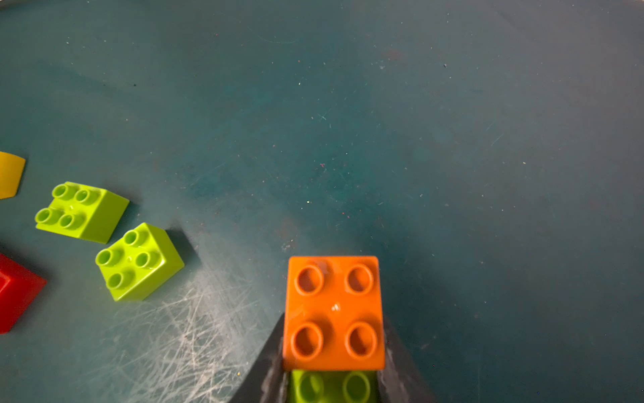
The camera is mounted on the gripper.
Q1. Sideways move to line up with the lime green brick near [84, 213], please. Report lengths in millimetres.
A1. Left 163 millimetres.

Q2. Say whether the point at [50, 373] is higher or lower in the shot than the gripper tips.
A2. Lower.

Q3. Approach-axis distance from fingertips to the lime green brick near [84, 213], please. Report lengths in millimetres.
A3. 67 millimetres.

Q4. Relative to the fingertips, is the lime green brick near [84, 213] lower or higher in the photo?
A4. Higher.

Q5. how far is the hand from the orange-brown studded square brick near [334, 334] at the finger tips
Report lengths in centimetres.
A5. 2.8 centimetres.

